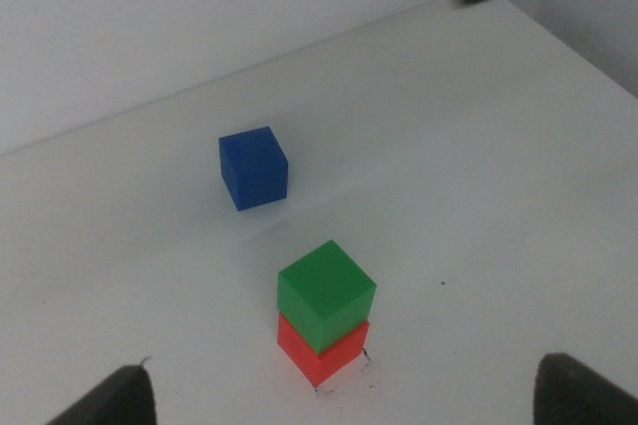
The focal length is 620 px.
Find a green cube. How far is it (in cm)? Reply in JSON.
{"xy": [325, 287], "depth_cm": 42.5}
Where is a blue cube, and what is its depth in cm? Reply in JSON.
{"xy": [251, 155], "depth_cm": 56.3}
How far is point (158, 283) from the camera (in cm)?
54.0
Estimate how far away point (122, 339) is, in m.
0.51
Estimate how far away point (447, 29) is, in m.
0.77
